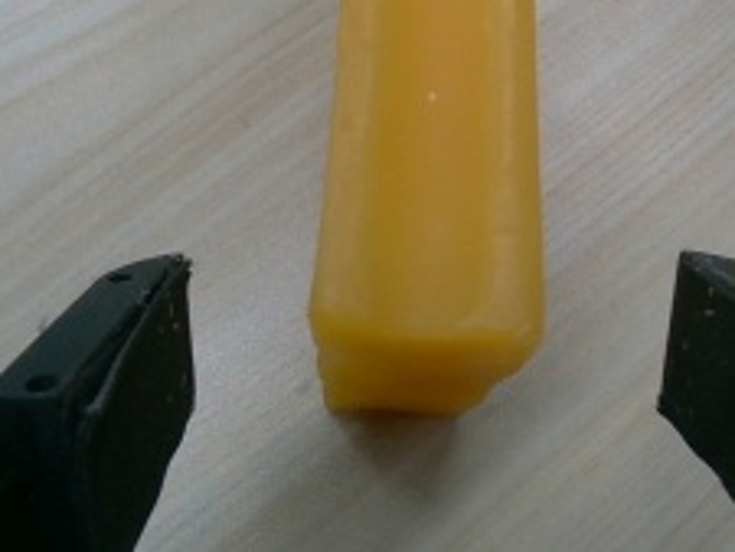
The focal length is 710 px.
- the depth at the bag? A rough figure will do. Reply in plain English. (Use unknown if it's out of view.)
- unknown
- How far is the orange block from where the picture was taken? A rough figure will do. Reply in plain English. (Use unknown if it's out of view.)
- Estimated at 11cm.
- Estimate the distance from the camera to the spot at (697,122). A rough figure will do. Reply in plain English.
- About 17cm.
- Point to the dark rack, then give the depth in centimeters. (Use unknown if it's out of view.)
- unknown
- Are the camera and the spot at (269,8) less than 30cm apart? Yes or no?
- Yes.
